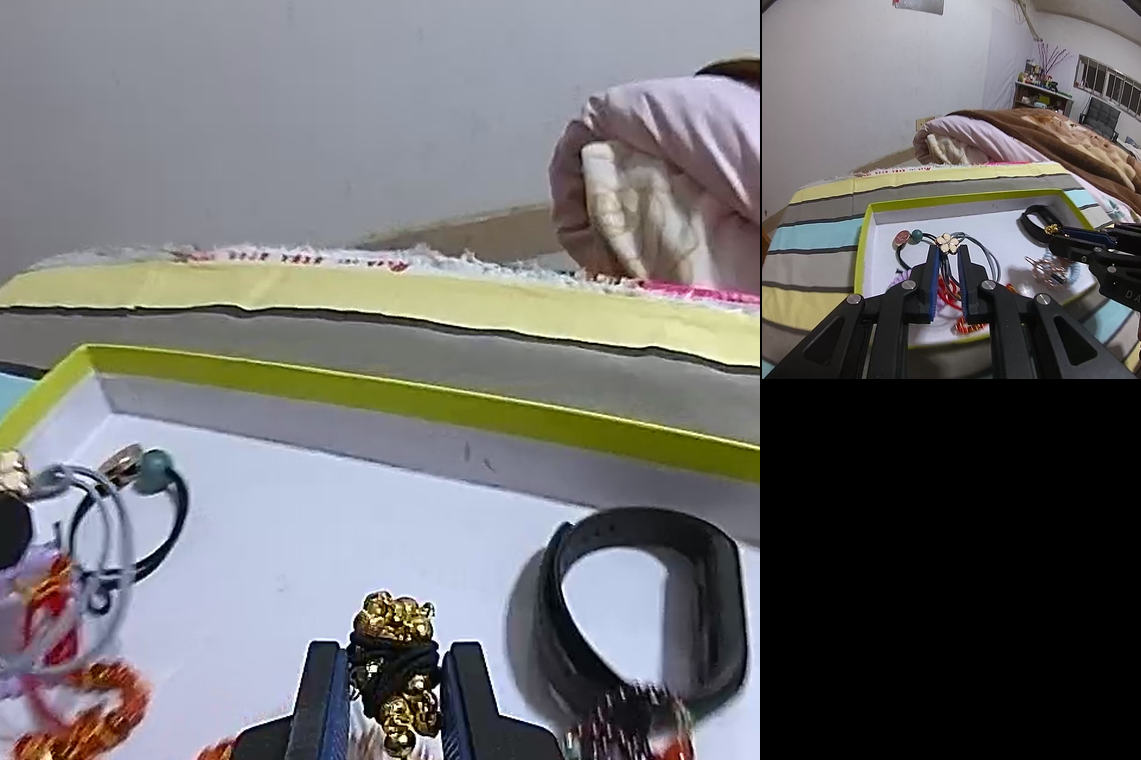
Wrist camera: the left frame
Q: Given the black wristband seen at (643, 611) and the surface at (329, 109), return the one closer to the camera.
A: the black wristband seen at (643, 611)
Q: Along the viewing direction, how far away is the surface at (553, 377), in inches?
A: 10.3 in
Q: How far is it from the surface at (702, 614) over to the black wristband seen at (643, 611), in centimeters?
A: 2.0 cm
